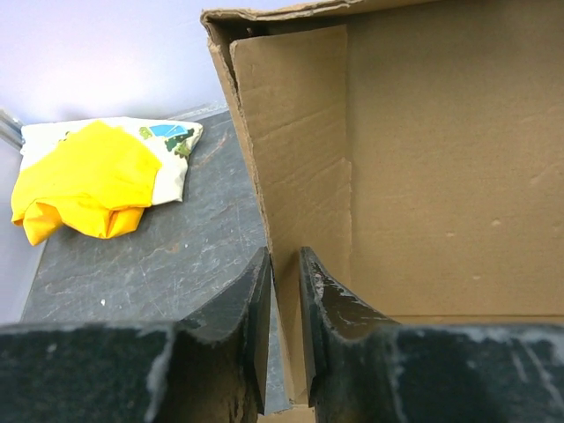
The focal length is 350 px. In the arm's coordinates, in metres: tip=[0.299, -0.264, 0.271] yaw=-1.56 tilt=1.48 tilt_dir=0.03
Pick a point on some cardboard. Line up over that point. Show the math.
Cardboard: at (441, 176)
Spot straight below the gripper: (281, 255)
Error right in the picture ≈ 0.080 m
Error up in the picture ≈ 0.046 m
Picture right, in the arm's axes = (cos(yaw), sin(yaw)) = (cos(-1.56), sin(-1.56)) = (0.011, -1.000)
Picture up, in the arm's axes = (-sin(yaw), cos(yaw)) = (1.000, 0.011)
Move = error right × picture right + error up × picture up = 0.080 × (0.011, -1.000) + 0.046 × (1.000, 0.011) = (0.047, -0.079) m
New position = tip + move = (0.299, -0.264) + (0.047, -0.079) = (0.346, -0.343) m
Distance to move = √(0.047² + (-0.079)²) = 0.092 m
Already lined up (within 0.02 m)? 0.092 ≥ 0.02, so no
